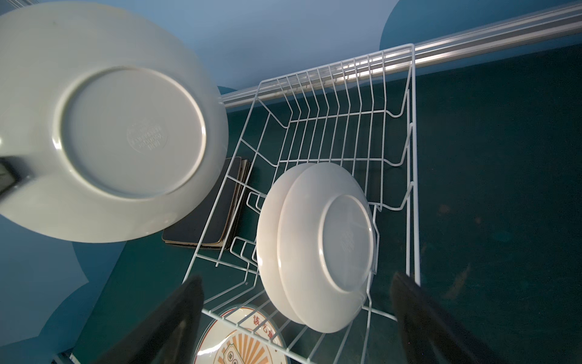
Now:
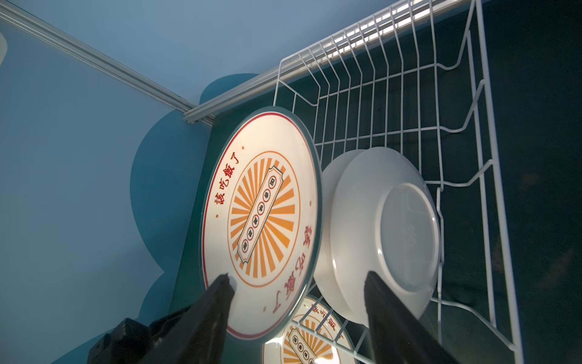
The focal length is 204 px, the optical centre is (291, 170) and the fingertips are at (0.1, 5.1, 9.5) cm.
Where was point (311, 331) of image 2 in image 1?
[249, 332]
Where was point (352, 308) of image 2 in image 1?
[293, 307]
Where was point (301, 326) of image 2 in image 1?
[238, 329]
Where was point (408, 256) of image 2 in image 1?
[346, 262]
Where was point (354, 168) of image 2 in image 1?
[306, 177]
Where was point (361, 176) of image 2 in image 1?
[311, 184]
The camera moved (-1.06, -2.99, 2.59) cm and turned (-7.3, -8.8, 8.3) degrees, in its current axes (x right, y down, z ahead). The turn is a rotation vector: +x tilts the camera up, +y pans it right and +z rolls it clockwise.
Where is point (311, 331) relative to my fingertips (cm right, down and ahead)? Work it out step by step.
Same point in image 1: (249, 332)
Lens distortion: small
With the camera's turn undone = (249, 332) rotated by (7.3, 8.8, -8.3) degrees = (303, 294)
Disparity in y = 294 - 331 = -37 px
Pixels from centre = 294 - 170 = 124 px
Depth = (focal length × move down - pixels from centre × move ahead) / disparity = (204 × (-2.99) - 124 × 2.59) / (-37) = (-609.96 - 321.16) / (-37) = -931.12 / (-37) = 25.2 cm
Right of the camera ≈ 2.4 cm
Down from the camera ≈ 18.6 cm
From the fingertips = (right, down, depth) - fingertips = (2.4, 18.6, 25.2) - (0.1, 5.1, 9.5) = (2.3, 13.5, 15.7) cm
Between the fingers? no
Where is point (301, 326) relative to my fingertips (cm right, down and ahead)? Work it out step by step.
Same point in image 1: (238, 329)
Lens distortion: small
With the camera's turn undone = (238, 329) rotated by (7.3, 8.8, -8.3) degrees = (292, 292)
Disparity in y = 292 - 326 = -34 px
Pixels from centre = 292 - 170 = 122 px
Depth = (focal length × move down - pixels from centre × move ahead) / disparity = (204 × (-2.99) - 122 × 2.59) / (-34) = (-609.96 - 315.98) / (-34) = -925.94 / (-34) = 27.2 cm
Right of the camera ≈ 1.3 cm
Down from the camera ≈ 19.4 cm
From the fingertips = (right, down, depth) - fingertips = (1.3, 19.4, 27.2) - (0.1, 5.1, 9.5) = (1.2, 14.3, 17.7) cm
Between the fingers? no
